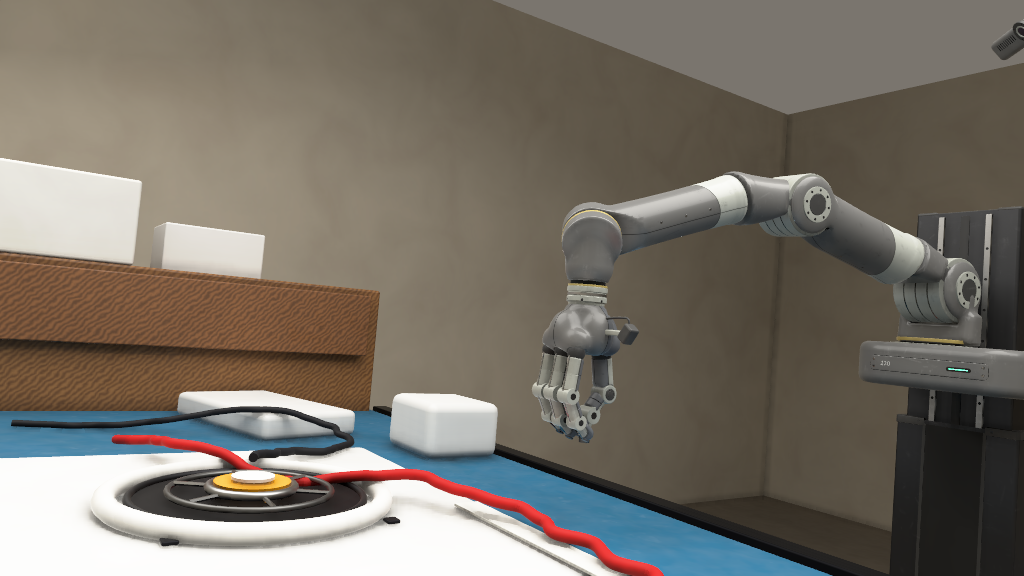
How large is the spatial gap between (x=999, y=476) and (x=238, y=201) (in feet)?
8.969

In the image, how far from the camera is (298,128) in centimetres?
313.7

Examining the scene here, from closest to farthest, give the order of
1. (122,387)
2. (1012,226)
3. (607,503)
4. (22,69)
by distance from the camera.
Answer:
(607,503) < (1012,226) < (122,387) < (22,69)

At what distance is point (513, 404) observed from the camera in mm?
3793

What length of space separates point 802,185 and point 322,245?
7.961 ft

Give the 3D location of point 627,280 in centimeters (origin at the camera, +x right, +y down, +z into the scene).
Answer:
(68.6, -4.5, 425.5)

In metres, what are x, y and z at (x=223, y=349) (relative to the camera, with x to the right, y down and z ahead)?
(-0.788, 0.168, 1.957)

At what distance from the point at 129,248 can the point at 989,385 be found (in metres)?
1.896

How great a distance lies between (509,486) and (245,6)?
2.539 meters

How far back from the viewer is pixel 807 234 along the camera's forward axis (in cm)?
118.5

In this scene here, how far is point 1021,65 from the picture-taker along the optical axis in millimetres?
3936

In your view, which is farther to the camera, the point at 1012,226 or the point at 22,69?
the point at 22,69

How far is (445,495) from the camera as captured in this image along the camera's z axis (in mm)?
1104

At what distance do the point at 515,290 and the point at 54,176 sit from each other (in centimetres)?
236.6

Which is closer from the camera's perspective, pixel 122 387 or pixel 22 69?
pixel 122 387

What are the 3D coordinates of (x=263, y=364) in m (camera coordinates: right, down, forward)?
(-0.700, 0.215, 2.018)

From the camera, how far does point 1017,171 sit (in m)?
3.902

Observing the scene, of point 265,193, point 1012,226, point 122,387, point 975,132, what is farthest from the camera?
point 975,132

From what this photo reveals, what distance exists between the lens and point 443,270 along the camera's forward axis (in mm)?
3550

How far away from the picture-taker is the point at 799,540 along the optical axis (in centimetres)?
390.1

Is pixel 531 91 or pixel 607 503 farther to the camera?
pixel 531 91

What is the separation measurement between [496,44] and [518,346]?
1582 millimetres

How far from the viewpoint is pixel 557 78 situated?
3.949 meters
